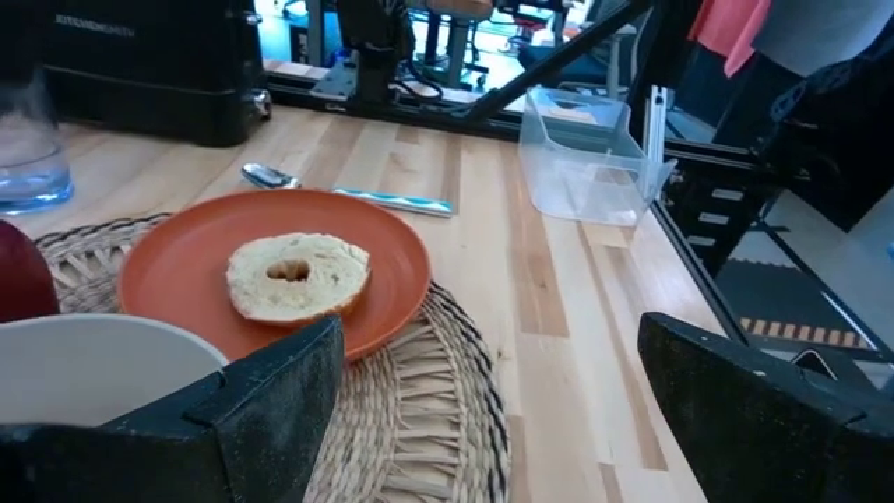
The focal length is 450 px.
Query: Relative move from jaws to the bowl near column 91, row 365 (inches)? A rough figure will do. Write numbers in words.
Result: left: seven inches, down: two inches and forward: three inches
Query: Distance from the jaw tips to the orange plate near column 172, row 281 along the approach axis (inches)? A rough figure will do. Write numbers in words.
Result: seven inches
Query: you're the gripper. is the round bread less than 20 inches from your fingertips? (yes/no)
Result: yes
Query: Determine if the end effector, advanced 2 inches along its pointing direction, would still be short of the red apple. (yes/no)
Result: yes
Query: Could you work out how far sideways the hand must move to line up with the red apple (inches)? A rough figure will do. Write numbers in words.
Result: left: nine inches
